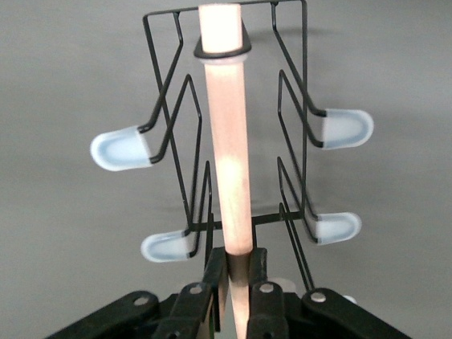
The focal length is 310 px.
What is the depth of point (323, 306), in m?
0.10
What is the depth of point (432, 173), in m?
0.41
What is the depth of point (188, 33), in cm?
35.4
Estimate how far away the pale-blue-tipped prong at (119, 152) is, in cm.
12.7
